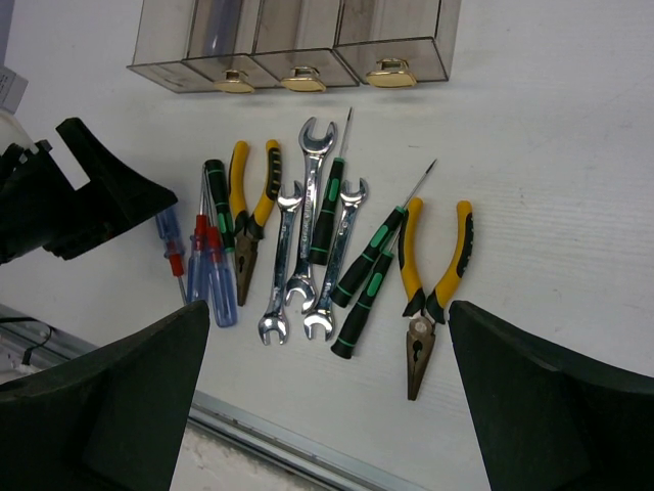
Q: After rotating the image a quarter turn to the left, would the pliers near (425, 311) sit above or below the long wrench near (314, 148)?
A: Above
Q: Viewed from the camera, which direction does the long wrench near (314, 148) move if it trades places with the pliers near (425, 311): left or right?
A: Right
